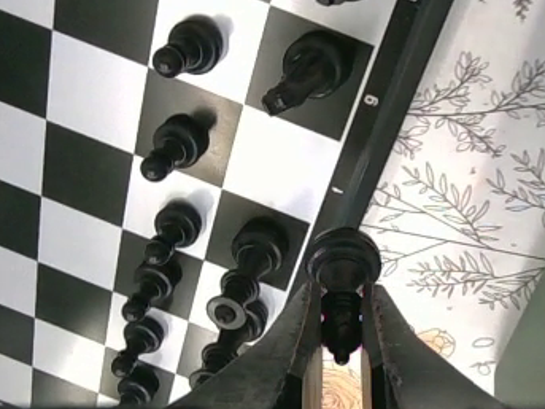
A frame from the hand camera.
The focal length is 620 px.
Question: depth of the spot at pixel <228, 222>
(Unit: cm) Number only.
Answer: 21.6

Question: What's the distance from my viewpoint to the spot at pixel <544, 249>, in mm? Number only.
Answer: 205

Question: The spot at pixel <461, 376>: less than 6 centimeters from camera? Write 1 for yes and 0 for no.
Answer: 0

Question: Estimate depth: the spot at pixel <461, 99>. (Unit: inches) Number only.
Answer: 7.4

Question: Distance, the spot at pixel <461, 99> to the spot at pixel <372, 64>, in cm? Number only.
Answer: 3.4

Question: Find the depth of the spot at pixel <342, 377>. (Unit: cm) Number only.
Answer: 26.1

